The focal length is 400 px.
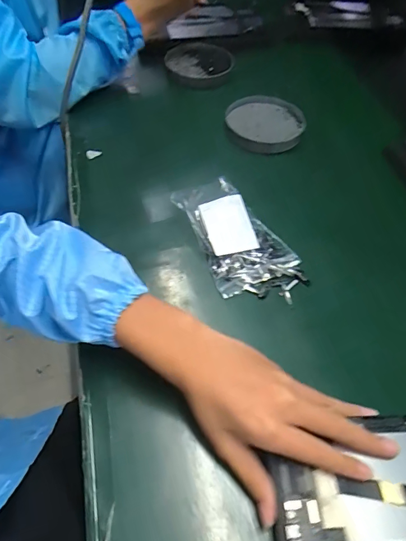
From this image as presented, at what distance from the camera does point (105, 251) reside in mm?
354

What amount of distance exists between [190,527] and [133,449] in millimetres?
72

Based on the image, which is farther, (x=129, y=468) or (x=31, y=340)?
(x=31, y=340)

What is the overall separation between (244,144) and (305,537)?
46.3 centimetres

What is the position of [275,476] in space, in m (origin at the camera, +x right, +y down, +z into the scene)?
(0.053, 0.150, 0.288)

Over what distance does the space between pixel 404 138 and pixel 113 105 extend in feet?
1.526

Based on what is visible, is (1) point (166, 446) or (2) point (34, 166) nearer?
(1) point (166, 446)

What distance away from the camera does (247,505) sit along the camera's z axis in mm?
301

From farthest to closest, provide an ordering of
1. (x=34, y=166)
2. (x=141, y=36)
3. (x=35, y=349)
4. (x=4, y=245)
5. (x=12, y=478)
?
(x=35, y=349) > (x=34, y=166) > (x=141, y=36) > (x=12, y=478) > (x=4, y=245)

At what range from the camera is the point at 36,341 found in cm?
117.7

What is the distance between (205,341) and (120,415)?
0.104 metres

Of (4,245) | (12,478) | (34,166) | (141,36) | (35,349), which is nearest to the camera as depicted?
(4,245)

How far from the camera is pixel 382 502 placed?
0.283 meters

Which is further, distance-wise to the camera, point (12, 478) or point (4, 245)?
point (12, 478)

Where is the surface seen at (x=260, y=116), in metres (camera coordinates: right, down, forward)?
(0.086, -0.230, 0.598)

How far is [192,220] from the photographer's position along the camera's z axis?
1.454 ft

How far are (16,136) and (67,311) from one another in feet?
1.814

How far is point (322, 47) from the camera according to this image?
751mm

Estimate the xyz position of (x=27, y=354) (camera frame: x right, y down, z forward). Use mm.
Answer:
(-521, 249, 1172)

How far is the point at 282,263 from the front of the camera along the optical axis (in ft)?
1.430

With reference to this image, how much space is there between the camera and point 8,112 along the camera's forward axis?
61.0cm

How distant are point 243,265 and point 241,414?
0.604ft

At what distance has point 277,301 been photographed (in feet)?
1.364
